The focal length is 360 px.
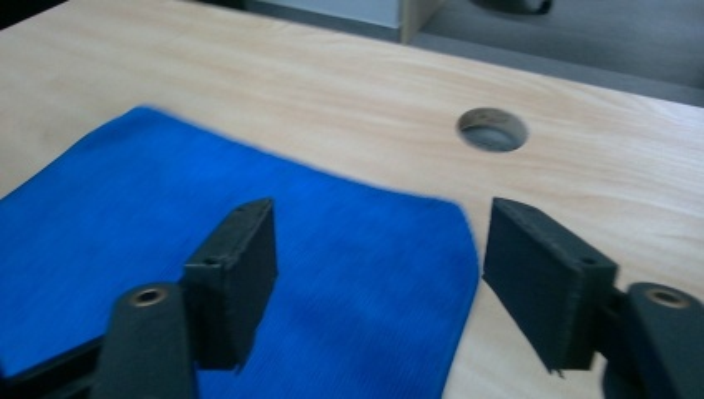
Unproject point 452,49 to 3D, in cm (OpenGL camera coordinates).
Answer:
(39.8, 59.0, -141.7)

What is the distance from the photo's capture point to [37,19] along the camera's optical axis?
43.1 cm

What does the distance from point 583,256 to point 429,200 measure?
153 mm

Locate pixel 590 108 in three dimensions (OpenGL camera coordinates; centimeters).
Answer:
(17.9, 6.7, -26.8)

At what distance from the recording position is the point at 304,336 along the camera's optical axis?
0.174m

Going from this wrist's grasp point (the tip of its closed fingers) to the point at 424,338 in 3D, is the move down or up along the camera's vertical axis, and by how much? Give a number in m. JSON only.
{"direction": "down", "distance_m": 0.059}

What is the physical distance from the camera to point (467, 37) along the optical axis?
4.796ft

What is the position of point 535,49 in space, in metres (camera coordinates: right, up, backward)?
(0.708, 0.576, -1.378)

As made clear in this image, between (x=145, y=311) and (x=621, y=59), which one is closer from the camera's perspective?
(x=145, y=311)

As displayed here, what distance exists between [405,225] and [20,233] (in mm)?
239

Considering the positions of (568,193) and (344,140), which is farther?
(344,140)

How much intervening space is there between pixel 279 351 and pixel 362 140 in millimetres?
152

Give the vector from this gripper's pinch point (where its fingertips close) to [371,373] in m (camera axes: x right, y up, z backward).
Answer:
(0.000, -0.072, -0.050)

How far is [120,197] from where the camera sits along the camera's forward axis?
0.782 ft

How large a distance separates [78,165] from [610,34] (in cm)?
178.7

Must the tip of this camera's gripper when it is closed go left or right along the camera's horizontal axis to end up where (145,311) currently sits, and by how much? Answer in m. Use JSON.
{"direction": "left", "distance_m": 0.044}

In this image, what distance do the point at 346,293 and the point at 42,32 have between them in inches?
18.77

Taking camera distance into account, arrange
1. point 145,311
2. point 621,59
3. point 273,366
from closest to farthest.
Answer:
point 145,311 < point 273,366 < point 621,59

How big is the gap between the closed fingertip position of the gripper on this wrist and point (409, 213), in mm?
107

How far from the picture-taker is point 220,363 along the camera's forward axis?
0.071 m

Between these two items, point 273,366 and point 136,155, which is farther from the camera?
point 136,155

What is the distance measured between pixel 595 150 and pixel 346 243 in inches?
7.09

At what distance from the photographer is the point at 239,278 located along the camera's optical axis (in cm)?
7.2

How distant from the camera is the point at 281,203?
0.228 metres

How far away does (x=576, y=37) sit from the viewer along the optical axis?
4.618ft

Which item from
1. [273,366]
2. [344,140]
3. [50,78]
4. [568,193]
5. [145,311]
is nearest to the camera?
[145,311]

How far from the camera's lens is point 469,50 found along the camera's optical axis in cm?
139.8
